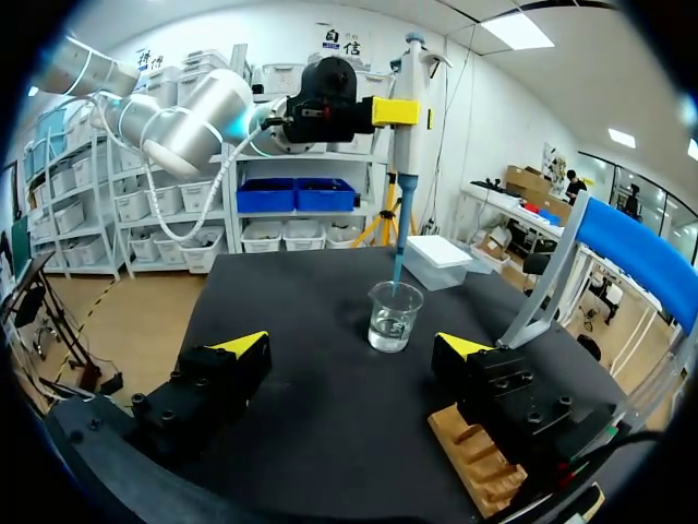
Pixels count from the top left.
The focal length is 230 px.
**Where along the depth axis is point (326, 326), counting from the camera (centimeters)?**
33.2 cm

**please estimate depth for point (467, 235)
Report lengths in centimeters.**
282.2 cm

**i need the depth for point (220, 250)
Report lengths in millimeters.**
1585 mm

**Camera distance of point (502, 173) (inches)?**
103.2 in

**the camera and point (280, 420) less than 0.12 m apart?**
No

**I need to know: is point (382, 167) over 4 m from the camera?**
No

